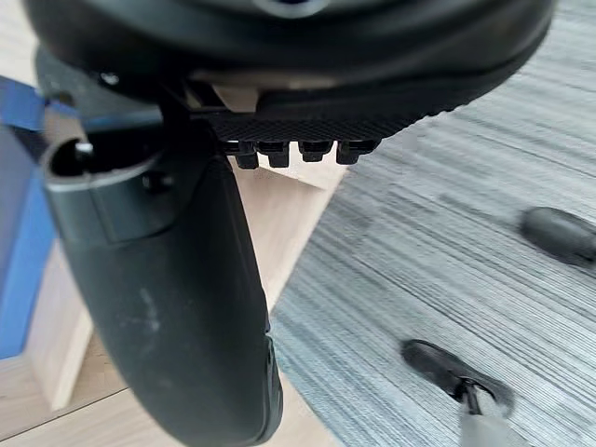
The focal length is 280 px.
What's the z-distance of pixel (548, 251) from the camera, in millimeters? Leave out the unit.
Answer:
452
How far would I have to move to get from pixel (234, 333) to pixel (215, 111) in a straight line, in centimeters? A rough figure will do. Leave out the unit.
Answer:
5
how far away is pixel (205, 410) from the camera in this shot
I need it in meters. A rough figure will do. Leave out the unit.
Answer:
0.07
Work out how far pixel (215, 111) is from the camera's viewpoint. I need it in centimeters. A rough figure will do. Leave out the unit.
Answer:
6
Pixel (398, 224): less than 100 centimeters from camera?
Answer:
Yes.
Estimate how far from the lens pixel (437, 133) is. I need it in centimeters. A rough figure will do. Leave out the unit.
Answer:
55
